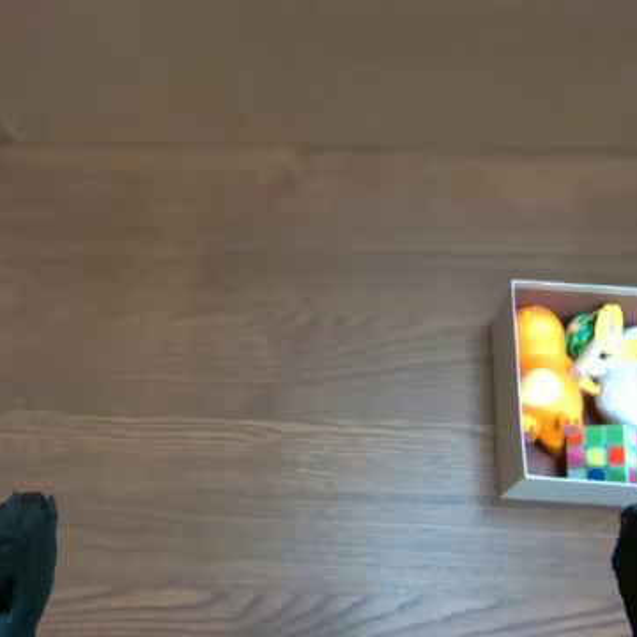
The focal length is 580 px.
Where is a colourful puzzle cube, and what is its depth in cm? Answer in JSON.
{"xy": [607, 448], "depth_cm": 50.6}
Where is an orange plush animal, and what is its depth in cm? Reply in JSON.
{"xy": [547, 391], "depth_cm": 52.9}
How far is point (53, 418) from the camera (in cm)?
59.1
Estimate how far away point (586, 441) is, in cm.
52.0
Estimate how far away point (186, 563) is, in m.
0.53
